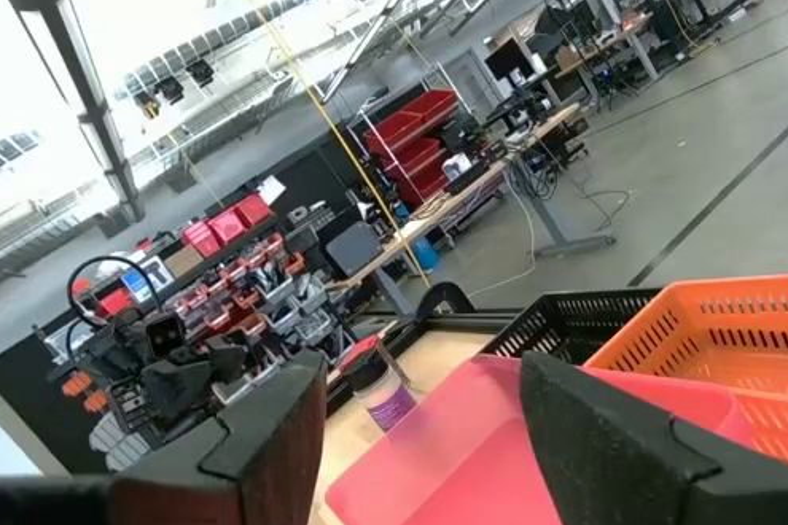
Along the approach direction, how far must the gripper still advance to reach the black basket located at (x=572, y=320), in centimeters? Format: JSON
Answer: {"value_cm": 36.2}
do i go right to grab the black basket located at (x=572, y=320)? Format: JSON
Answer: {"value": true}
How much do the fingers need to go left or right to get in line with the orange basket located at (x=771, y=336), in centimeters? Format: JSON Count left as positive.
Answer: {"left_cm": -25.1}
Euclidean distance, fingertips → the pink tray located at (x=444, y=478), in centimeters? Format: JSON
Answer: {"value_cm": 37.7}
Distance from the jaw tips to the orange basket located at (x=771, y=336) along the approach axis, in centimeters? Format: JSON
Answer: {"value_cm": 20.5}
